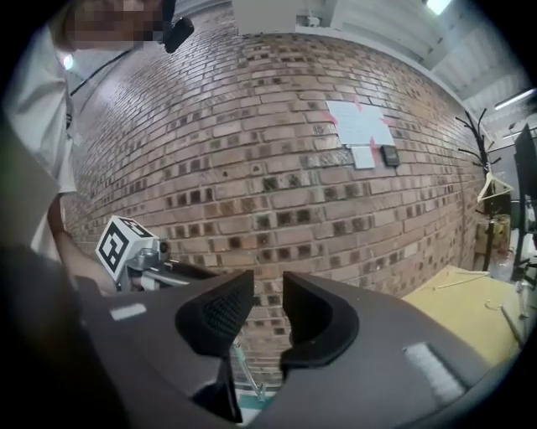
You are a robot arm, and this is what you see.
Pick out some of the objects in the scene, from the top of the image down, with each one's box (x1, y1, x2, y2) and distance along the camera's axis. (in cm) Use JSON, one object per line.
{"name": "white paper sheet", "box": [326, 101, 371, 146], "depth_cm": 39.8}
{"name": "white paper sheet", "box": [351, 146, 375, 169], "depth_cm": 39.2}

